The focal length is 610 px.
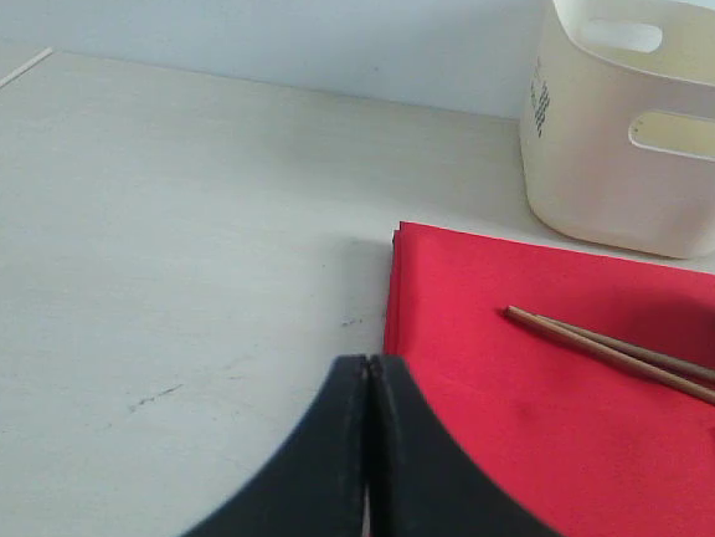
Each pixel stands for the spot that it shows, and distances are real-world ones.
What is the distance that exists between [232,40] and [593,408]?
1.668 feet

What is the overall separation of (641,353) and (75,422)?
32.4cm

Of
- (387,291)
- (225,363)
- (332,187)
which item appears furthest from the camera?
(332,187)

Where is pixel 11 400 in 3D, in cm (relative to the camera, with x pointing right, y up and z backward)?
(-17.5, -6.6, -31.9)

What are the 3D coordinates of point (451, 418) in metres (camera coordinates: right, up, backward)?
(0.049, -0.078, -0.326)

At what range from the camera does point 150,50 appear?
0.656 meters

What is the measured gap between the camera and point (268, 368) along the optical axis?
0.353 metres

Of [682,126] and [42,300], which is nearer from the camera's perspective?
[42,300]

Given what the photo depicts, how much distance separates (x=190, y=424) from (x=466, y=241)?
228mm

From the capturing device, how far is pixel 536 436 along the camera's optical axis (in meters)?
0.326

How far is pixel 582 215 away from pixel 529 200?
0.063 metres

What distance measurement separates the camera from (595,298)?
1.370ft

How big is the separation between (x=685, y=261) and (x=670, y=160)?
0.326ft

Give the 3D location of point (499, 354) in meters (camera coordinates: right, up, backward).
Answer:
(0.085, -0.051, -0.367)

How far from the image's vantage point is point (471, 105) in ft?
2.171

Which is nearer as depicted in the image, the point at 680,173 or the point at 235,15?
the point at 680,173

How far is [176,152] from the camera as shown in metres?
0.530

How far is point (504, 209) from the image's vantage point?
517mm

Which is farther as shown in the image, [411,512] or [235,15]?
[235,15]

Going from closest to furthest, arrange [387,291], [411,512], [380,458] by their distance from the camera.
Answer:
[411,512], [380,458], [387,291]

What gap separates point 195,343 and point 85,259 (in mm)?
109

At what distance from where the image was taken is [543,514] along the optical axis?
0.967ft

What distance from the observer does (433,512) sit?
69 millimetres
